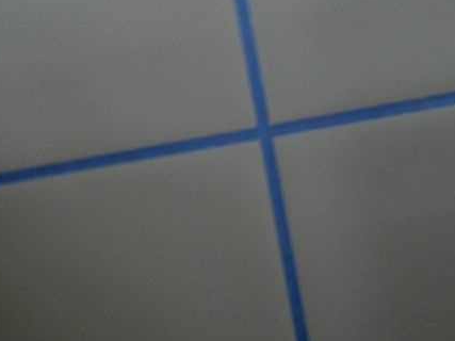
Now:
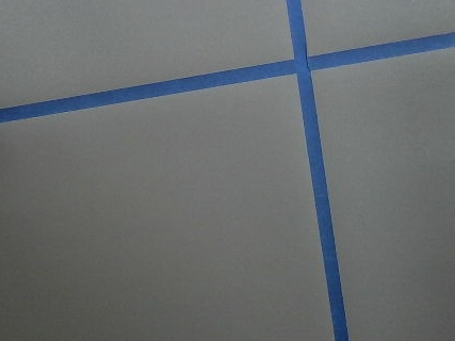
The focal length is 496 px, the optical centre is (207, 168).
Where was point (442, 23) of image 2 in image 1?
[392, 93]
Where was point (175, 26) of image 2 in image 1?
[146, 98]
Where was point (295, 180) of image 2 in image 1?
[261, 238]
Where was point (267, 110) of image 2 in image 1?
[234, 174]
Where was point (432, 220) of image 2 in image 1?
[388, 272]
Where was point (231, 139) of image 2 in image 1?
[201, 200]
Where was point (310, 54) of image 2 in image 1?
[271, 123]
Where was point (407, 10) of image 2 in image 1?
[359, 81]
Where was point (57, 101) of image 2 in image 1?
[38, 169]
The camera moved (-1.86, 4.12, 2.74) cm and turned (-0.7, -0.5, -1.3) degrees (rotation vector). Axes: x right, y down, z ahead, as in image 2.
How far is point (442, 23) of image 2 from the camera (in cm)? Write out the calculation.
In image 1: (392, 93)
Lens distortion: small
Without the rotation = (392, 93) rotated by (0.7, 0.5, 1.3) degrees = (399, 91)
Shift in y = 91 - 23 = 68 px
Pixels from centre = 91 - 168 = -77 px
Depth = (focal length × move down - pixels from centre × move ahead) / shift = (496 × 4.12 - (-77) × 2.74) / 68 = (2043.52 - (-210.98)) / 68 = 2254.5 / 68 = 33.2 cm
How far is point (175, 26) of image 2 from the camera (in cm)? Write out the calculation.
In image 1: (146, 98)
Lens distortion: small
Without the rotation = (146, 98) rotated by (0.7, 0.5, 1.3) degrees = (152, 91)
Shift in y = 91 - 26 = 65 px
Pixels from centre = 91 - 168 = -77 px
Depth = (focal length × move down - pixels from centre × move ahead) / shift = (496 × 4.12 - (-77) × 2.74) / 65 = (2043.52 - (-210.98)) / 65 = 2254.5 / 65 = 34.7 cm
